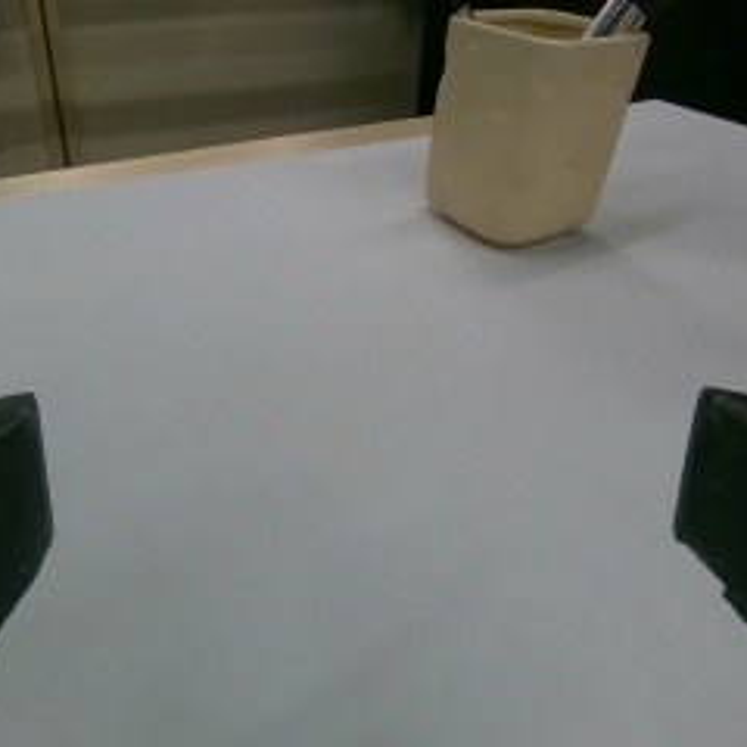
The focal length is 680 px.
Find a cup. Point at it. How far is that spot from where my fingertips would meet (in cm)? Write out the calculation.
Where the fingertips would meet: at (354, 419), depth ≈ 11.4 cm
Cup: at (536, 85), depth ≈ 32.4 cm
Forward = object depth − fingertip depth = 32.4 − 11.4 = 21.0 cm
Right of the fingertips ≈ 10.6 cm
Down from the fingertips ≈ -14.7 cm
Straight-line distance = √(forward² + right² + down²) = √(21.0² + 10.6² + (-14.7)²) = 27.7 cm
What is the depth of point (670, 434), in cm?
25.7
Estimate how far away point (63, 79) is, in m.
1.403
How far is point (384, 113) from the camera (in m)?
1.851
